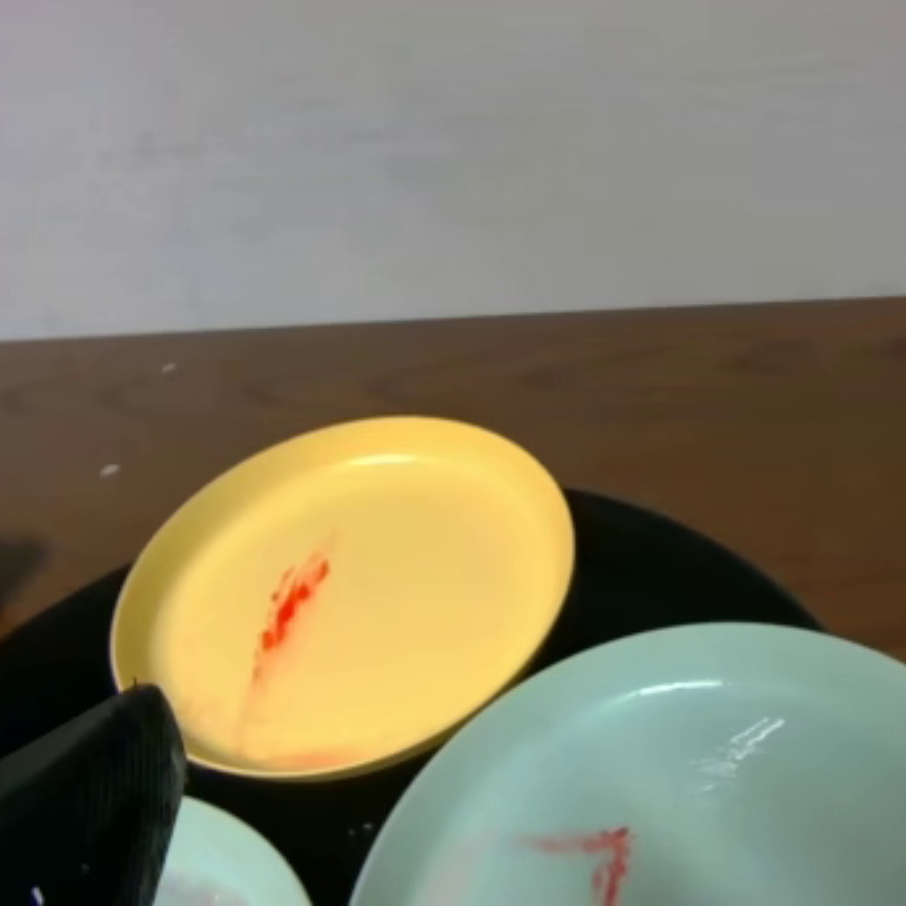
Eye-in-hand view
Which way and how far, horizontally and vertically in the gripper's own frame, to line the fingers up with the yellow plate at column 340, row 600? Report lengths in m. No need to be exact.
0.10m left and 0.14m down
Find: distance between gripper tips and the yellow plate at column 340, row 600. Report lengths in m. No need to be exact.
0.28m
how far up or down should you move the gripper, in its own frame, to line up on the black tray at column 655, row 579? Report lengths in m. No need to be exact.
0.13m down
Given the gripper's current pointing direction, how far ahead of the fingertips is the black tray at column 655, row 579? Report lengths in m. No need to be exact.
0.22m
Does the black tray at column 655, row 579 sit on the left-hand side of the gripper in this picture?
no
